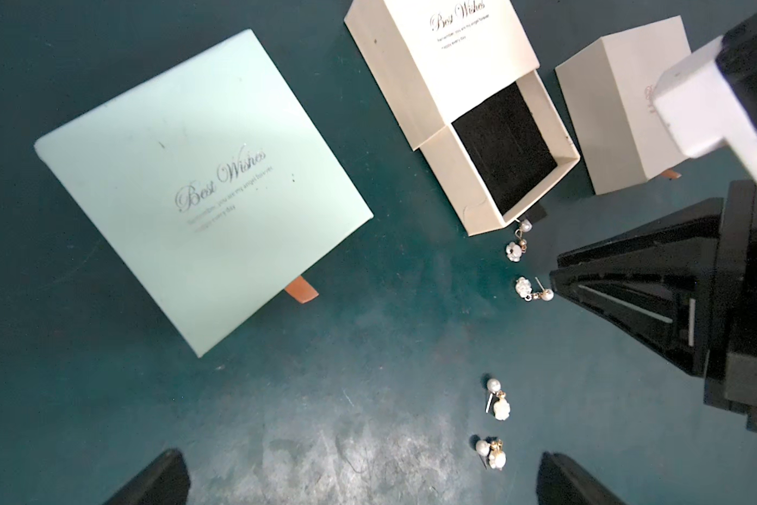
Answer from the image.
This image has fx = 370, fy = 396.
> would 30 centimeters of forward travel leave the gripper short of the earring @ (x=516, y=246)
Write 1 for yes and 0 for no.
0
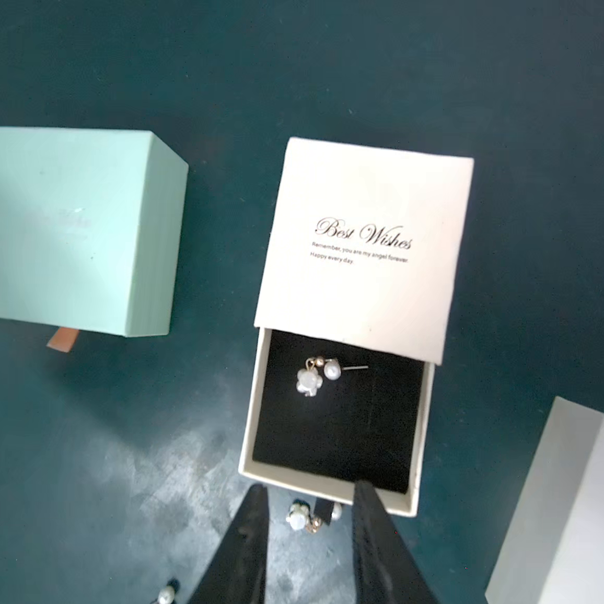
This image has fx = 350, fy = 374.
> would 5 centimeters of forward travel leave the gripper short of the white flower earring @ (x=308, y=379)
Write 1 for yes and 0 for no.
1
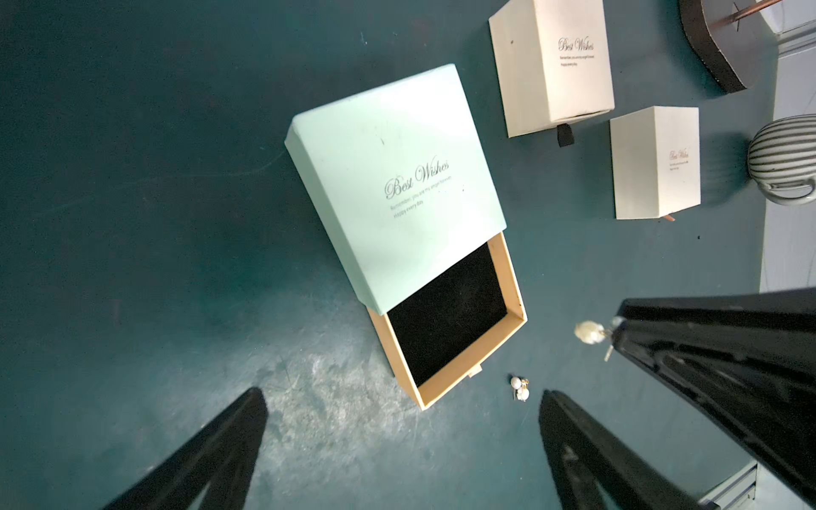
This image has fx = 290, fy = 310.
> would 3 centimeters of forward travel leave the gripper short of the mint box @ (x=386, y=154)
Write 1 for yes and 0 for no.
1
